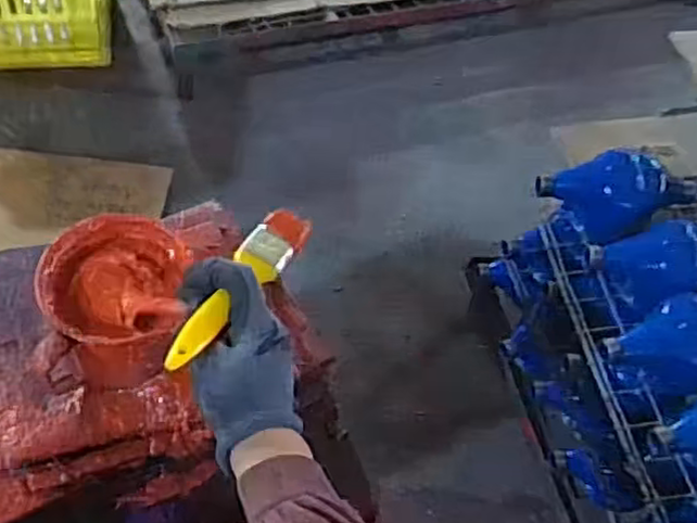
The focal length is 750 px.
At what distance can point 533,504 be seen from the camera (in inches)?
37.62

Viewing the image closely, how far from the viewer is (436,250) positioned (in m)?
1.17

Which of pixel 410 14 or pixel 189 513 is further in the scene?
pixel 410 14

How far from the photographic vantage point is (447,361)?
1090 mm

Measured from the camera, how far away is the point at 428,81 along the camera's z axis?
54.59 inches

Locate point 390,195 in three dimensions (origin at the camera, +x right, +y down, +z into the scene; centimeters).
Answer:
(6.4, -10.7, 124.5)

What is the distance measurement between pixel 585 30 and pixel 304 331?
3.108ft

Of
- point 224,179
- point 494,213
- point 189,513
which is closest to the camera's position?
point 189,513

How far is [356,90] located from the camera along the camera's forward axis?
1.37 m

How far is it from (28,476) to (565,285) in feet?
1.96

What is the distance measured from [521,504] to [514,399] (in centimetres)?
12.9

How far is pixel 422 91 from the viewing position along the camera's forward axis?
137.1 centimetres

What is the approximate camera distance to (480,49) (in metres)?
1.43

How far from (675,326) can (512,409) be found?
0.901 ft

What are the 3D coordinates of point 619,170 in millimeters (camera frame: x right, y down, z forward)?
(280, -94, 838)

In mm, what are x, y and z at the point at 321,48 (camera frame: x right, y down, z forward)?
(-52, -389, 1384)

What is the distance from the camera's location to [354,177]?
50.00 inches

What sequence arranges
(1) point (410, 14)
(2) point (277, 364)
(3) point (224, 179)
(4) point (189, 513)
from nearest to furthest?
(2) point (277, 364)
(4) point (189, 513)
(3) point (224, 179)
(1) point (410, 14)

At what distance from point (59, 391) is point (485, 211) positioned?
28.63 inches

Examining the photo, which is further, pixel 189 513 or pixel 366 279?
pixel 366 279

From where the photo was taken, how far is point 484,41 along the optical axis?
144.0 cm

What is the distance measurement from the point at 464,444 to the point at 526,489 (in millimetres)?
108

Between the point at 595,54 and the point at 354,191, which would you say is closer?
the point at 354,191
